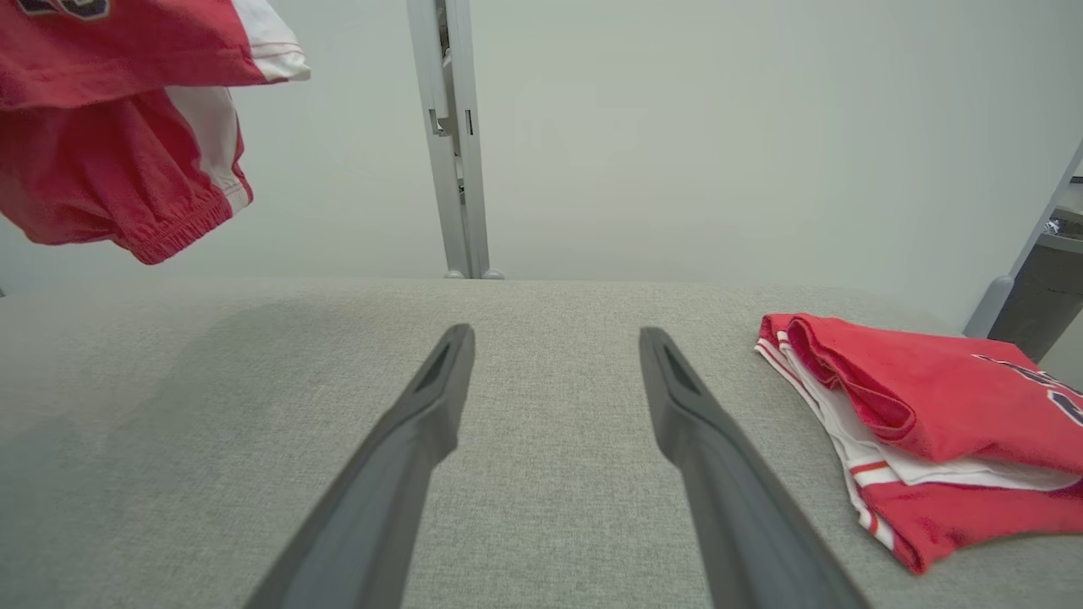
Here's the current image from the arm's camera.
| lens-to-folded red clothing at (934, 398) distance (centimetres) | 22.4 |
